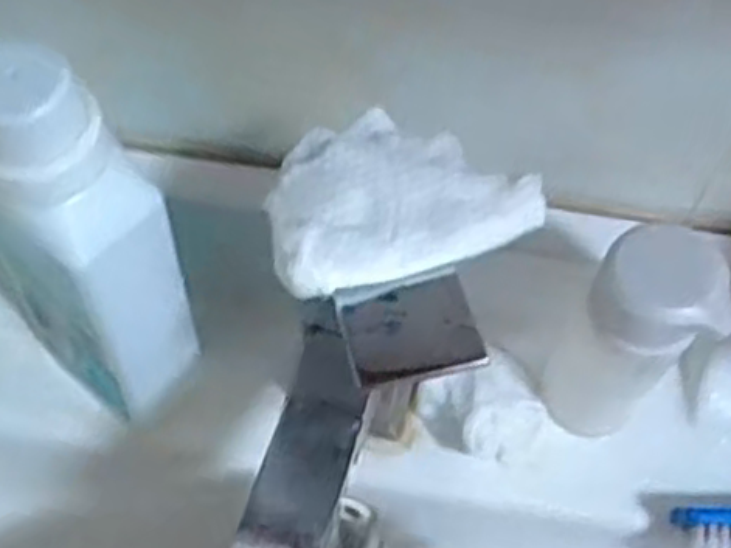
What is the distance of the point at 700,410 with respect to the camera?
1.634 feet

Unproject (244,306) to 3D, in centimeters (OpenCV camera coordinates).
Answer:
(-5.5, 1.5, 48.6)

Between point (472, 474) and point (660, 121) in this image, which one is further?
point (472, 474)

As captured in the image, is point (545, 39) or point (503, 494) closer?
point (545, 39)

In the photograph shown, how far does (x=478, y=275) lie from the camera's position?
50.3 cm

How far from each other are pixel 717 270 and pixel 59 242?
8.90 inches

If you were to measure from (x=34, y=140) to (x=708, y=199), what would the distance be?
11.03 inches

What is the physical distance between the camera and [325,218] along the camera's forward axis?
0.34 meters

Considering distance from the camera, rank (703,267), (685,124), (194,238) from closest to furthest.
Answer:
(703,267), (685,124), (194,238)

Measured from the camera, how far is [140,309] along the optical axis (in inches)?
15.96

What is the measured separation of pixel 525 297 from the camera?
502mm

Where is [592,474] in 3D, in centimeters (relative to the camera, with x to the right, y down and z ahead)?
(10.4, 9.2, 48.9)

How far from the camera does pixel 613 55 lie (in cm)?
40.3

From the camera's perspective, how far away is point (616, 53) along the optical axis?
402 millimetres

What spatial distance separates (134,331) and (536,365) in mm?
193

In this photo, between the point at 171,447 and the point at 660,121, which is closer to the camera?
the point at 660,121

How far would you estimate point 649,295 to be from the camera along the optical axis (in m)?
0.38

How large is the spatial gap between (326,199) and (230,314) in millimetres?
154

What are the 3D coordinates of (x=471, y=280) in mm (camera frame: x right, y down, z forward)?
(49, 3, 503)

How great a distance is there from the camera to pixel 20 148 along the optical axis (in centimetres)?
32.4

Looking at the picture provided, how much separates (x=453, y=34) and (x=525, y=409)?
0.18 metres

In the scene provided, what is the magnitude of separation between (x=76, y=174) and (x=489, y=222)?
5.22 inches

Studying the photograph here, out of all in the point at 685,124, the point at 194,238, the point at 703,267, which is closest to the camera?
the point at 703,267
